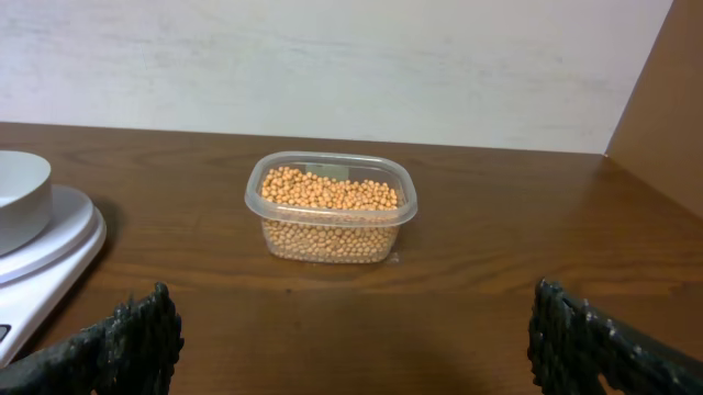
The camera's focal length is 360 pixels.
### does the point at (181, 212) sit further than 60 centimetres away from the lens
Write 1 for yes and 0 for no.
0

